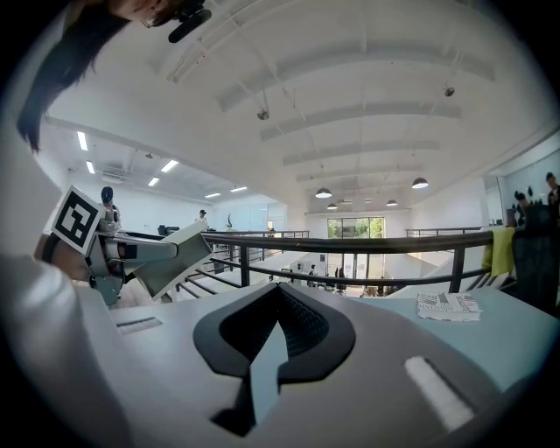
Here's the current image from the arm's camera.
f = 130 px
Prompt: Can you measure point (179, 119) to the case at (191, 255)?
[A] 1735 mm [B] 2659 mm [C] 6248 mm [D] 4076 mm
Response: B

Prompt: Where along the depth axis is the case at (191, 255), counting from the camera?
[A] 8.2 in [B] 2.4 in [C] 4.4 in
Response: A

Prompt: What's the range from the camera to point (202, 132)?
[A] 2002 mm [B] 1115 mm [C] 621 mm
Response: A

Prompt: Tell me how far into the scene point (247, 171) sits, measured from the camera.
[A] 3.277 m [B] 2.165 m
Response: A

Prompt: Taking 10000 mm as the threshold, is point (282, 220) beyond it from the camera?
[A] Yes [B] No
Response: B

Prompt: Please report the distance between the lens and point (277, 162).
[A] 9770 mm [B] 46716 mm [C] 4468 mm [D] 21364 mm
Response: C

